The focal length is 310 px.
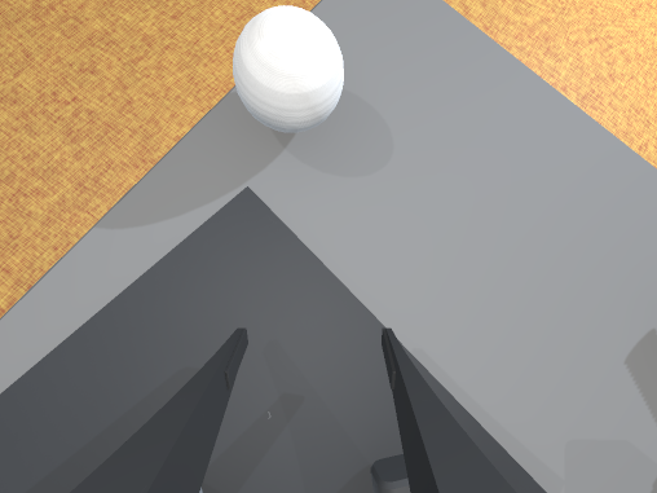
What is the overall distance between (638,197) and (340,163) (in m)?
0.209

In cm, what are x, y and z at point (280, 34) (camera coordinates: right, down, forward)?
(-2.1, -9.1, 13.4)

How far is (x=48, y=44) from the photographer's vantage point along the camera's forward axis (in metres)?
0.787

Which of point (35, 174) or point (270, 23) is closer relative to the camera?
point (270, 23)

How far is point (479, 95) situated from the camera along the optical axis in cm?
21.1

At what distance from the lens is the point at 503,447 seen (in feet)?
0.568

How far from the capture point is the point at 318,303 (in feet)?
0.560

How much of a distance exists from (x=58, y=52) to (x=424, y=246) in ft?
3.518

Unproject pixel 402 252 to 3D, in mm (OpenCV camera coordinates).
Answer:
(44, 4, 184)

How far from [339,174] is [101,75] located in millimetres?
929

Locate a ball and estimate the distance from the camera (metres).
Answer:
[287, 69], 0.136 metres

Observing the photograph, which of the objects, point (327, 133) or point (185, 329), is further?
point (327, 133)

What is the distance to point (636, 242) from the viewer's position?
209 millimetres

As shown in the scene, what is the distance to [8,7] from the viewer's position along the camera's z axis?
2.588 feet

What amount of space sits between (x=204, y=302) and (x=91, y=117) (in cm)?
87.6

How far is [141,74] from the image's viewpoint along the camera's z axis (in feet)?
2.651

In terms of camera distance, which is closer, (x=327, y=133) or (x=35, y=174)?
(x=327, y=133)

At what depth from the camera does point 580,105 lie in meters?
0.994
